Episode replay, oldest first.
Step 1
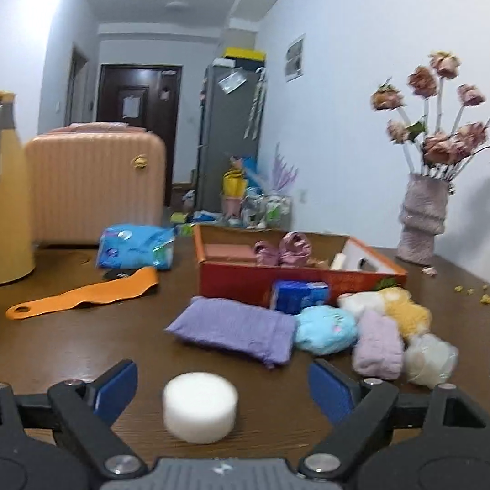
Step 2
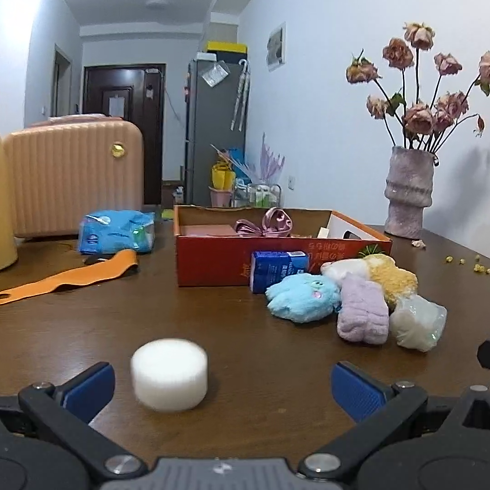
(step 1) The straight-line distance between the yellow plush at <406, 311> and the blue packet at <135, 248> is 0.432m.
